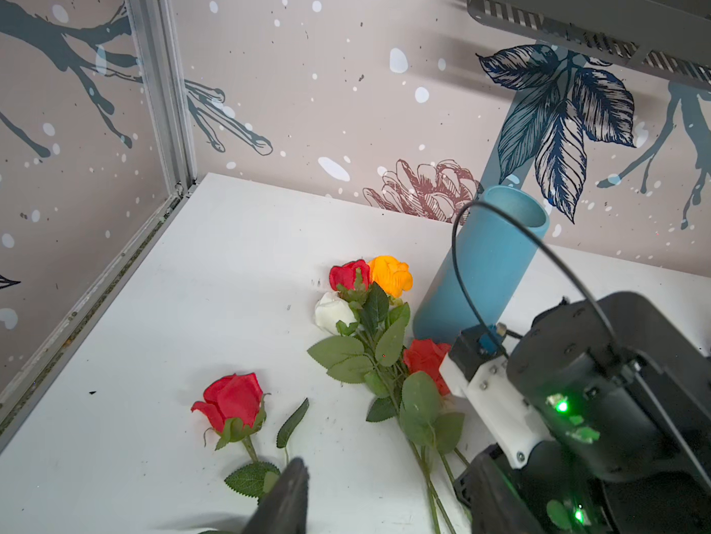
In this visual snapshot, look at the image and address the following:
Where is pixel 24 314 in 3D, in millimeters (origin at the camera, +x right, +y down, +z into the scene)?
(-364, 50, 418)

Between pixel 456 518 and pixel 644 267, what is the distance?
2.258 feet

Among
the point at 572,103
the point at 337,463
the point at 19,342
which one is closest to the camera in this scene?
the point at 337,463

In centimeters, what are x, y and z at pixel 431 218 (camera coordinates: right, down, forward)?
(16.0, -9.4, 70.6)

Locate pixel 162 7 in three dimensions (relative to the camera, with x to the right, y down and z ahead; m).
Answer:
(-0.264, -0.335, 0.512)

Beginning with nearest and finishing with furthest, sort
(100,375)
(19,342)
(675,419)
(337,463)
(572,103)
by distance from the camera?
1. (675,419)
2. (337,463)
3. (100,375)
4. (19,342)
5. (572,103)

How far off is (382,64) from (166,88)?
33.7 cm

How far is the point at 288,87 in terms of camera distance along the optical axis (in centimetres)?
58.0

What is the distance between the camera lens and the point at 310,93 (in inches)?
22.94

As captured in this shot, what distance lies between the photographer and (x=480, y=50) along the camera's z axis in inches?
20.61

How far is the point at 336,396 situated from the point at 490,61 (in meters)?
0.518

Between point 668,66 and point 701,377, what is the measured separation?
0.415m

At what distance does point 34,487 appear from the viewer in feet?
1.016

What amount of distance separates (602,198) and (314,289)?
59.3 cm

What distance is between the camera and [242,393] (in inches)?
13.27

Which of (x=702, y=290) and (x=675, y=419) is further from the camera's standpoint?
(x=702, y=290)

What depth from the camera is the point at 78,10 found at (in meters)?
0.424

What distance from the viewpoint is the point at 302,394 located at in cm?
39.7

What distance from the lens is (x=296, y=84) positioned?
576mm

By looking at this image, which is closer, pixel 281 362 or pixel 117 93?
pixel 281 362

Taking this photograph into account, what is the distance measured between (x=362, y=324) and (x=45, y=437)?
12.59 inches

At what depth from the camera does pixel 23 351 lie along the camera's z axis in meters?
0.423

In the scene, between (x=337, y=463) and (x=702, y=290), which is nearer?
(x=337, y=463)
